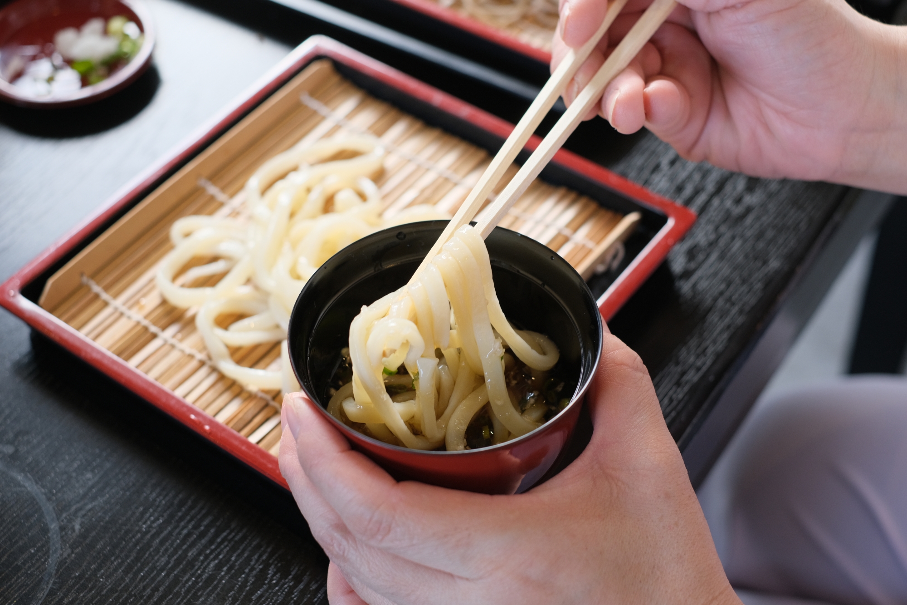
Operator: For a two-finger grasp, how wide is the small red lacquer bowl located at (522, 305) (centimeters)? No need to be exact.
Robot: About 9 centimeters.
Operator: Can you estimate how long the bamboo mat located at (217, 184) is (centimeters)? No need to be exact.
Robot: I'd guess 22 centimeters.
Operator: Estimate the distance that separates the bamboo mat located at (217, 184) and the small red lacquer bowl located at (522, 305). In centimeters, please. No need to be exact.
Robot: About 18 centimeters.
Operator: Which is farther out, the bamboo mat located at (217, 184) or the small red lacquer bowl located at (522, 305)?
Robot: The more distant is the bamboo mat.
